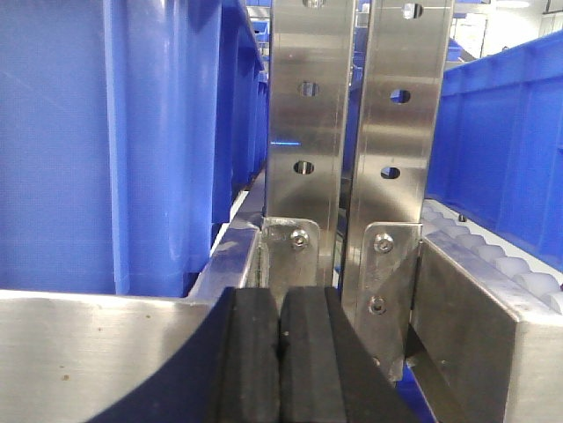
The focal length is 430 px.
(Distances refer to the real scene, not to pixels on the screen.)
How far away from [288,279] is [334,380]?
168 mm

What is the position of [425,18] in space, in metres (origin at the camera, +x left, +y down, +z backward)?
(-0.094, -0.105, -0.265)

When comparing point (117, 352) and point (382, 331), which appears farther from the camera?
point (382, 331)

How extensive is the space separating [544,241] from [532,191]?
41 mm

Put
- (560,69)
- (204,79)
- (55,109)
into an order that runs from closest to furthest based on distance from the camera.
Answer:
(55,109) < (204,79) < (560,69)

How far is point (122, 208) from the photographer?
0.21 metres

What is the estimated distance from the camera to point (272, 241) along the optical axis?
0.747 ft

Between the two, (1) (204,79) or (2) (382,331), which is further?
(2) (382,331)

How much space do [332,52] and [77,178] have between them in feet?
0.47

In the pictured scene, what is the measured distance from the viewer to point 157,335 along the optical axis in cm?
16.1

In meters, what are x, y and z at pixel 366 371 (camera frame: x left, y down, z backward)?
(-0.017, 0.032, -0.078)

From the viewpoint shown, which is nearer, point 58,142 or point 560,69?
point 58,142

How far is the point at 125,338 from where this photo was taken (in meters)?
0.16

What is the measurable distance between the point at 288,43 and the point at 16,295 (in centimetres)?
18.1

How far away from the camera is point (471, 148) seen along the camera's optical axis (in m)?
0.45

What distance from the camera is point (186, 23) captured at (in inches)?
8.20

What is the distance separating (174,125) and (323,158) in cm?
9.1

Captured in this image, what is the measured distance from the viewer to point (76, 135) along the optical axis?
0.644ft

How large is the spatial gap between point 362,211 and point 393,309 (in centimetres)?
8.5

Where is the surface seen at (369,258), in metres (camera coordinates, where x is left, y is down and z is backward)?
(-0.064, 0.043, -0.279)

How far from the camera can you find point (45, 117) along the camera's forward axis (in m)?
0.20

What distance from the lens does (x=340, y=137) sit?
0.27 meters

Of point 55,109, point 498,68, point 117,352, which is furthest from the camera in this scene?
point 498,68
